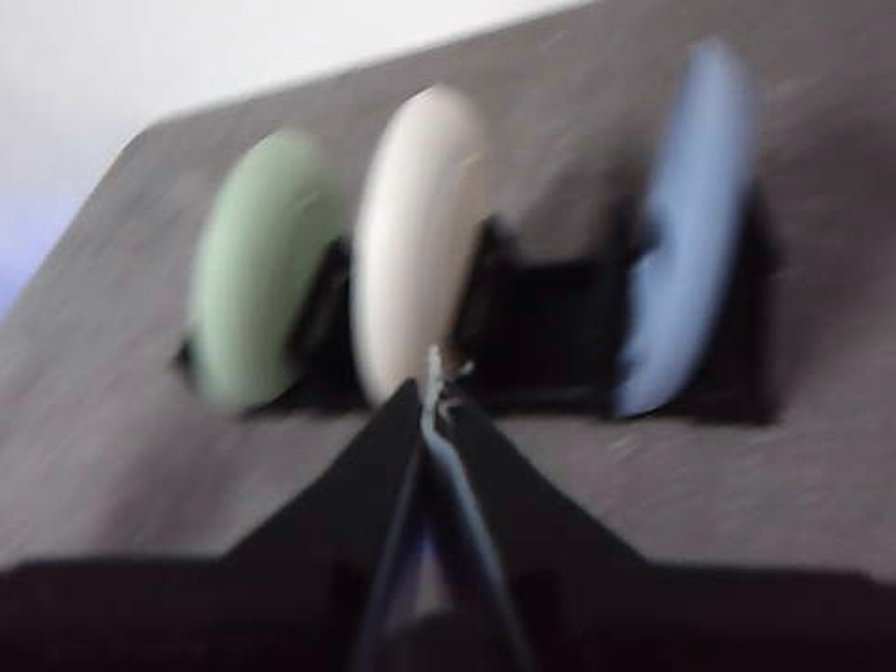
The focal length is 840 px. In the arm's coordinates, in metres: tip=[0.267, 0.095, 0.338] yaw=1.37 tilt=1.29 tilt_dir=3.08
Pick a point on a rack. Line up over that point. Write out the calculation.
Rack: at (567, 336)
Going straight down, the gripper lands: below the image
Gap right in the image: about -0.047 m
Gap up in the image: about 0.299 m
Image right, in the arm's axes = (cos(yaw), sin(yaw)) = (cos(1.37), sin(1.37)) = (0.199, 0.980)
Image up, in the arm's axes = (-sin(yaw), cos(yaw)) = (-0.980, 0.199)
Move = gap right * image right + gap up * image up = -0.047 * (0.199, 0.980) + 0.299 * (-0.980, 0.199) = (-0.302, 0.013) m
New position = tip + move = (0.267, 0.095) + (-0.302, 0.013) = (-0.035, 0.108) m
Length of the move = sqrt((-0.302)^2 + 0.013^2) = 0.302 m
Lined up before moving (within 0.02 m)? 0.302 >= 0.02, so no
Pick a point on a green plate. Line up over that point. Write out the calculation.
Green plate: at (262, 266)
Going straight down, the gripper lands: below the image
Gap right in the image: about -0.203 m
Gap up in the image: about 0.315 m
Image right, in the arm's axes = (cos(yaw), sin(yaw)) = (cos(1.37), sin(1.37)) = (0.199, 0.980)
Image up, in the arm's axes = (-sin(yaw), cos(yaw)) = (-0.980, 0.199)
Move = gap right * image right + gap up * image up = -0.203 * (0.199, 0.980) + 0.315 * (-0.980, 0.199) = (-0.349, -0.136) m
New position = tip + move = (0.267, 0.095) + (-0.349, -0.136) = (-0.082, -0.041) m
Length of the move = sqrt((-0.349)^2 + (-0.136)^2) = 0.375 m
Lined up before moving (within 0.02 m)? 0.375 >= 0.02, so no
